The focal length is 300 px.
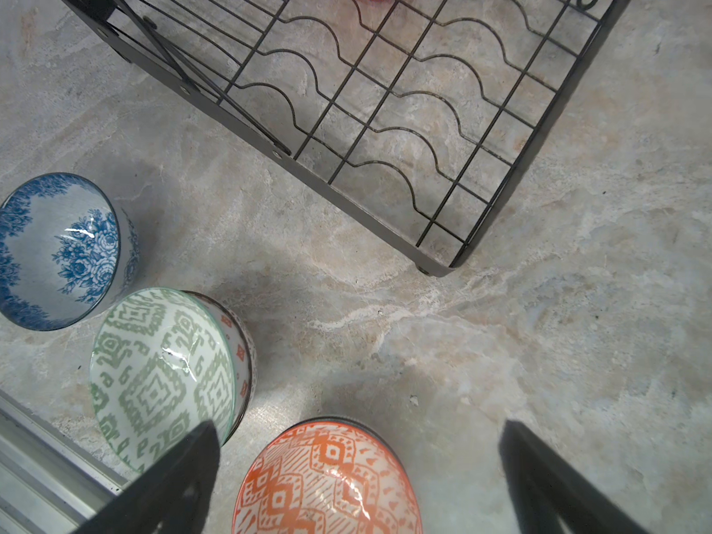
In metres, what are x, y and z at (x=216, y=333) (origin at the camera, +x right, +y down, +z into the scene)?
(-0.090, 0.040, 0.193)

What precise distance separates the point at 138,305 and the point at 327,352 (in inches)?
5.79

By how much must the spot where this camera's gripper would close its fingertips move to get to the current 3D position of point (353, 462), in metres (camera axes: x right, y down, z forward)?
(-0.002, 0.058, 0.082)

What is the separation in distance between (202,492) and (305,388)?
187mm

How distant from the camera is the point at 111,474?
0.28 m

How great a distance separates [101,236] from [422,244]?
301 millimetres

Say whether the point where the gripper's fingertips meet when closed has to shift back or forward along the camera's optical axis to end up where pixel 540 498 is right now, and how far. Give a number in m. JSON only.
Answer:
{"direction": "back", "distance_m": 0.018}

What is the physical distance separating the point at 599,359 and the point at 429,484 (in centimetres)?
17.1

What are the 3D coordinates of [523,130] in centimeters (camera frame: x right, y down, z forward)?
(15.0, -11.5, 26.5)

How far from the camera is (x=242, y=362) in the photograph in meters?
0.20

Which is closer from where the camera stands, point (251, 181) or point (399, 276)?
point (399, 276)

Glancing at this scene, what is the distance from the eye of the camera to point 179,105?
0.30m

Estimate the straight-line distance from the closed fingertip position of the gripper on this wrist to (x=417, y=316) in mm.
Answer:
176

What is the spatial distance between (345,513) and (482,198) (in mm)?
229

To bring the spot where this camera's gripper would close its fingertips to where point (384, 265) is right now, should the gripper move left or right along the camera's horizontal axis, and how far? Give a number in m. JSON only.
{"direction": "right", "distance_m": 0.024}

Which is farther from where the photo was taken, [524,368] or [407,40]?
[407,40]

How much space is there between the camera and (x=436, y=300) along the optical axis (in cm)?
26.1

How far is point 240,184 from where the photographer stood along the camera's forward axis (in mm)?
289

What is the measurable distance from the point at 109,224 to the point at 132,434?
0.18m

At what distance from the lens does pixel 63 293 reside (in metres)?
0.27

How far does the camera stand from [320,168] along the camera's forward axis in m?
0.28

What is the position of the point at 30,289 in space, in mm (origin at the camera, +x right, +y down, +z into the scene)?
(-279, 17, 260)

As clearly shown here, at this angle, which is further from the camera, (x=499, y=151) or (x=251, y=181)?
(x=251, y=181)

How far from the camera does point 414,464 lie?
9.85 inches

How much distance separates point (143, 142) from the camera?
305 millimetres
